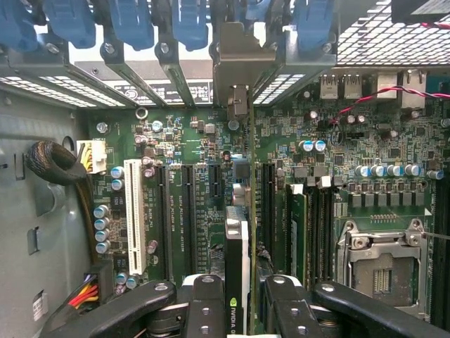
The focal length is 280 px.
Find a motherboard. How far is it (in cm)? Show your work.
Position in the image: (346, 191)
Edge pixels: (94, 192), (435, 209)
Size in pixels = √((435 − 94)² + (209 − 192)²) = 341 px
Actual size ≈ 27.4 cm
Depth = focal length × actual size / size in pixels = 280 × 27.4 / 341 = 22.5 cm
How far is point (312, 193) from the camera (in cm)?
21.2
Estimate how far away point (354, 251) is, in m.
0.220
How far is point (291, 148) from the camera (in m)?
0.216
